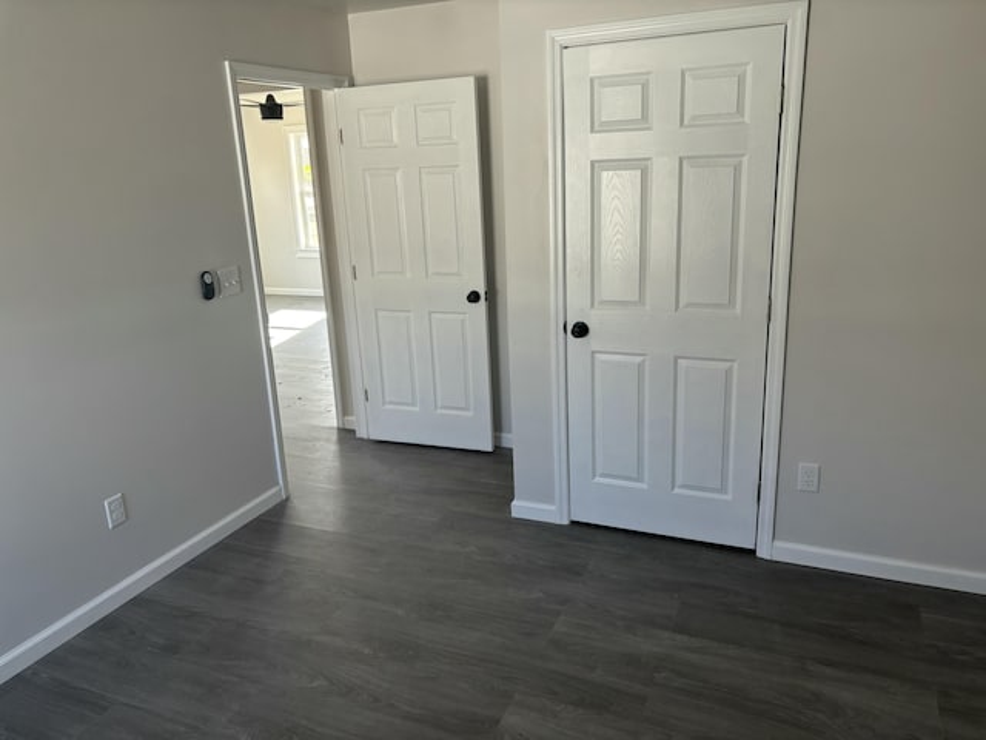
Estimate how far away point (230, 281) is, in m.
3.234
